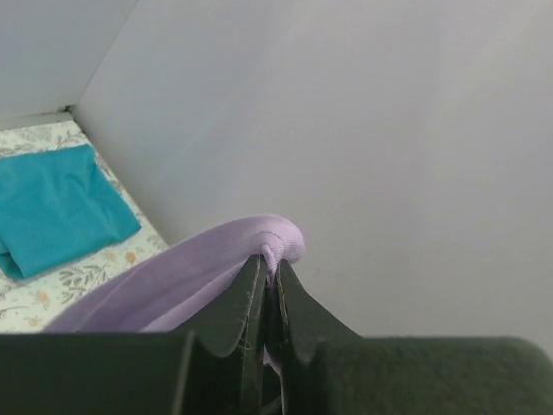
I want to know how far the surface at (36,145) is from the camera.
718 millimetres.
Is the surface at (388,100) less than 400 millimetres away from where the picture was taken?
No.
Who is nearer to the camera, the surface at (532,273) or the surface at (174,20)?
The surface at (532,273).
Has the surface at (337,408) got more than 10 millimetres of space between it and the camera?
Yes.
quick q: the surface at (255,123) under 400 millimetres from the cam?
No.
The surface at (229,44) to the surface at (36,145), how far?
400 millimetres.
distance camera the surface at (229,44)
647 millimetres.
How long would a straight line from the surface at (337,408) to the surface at (174,20) be?
750 millimetres.
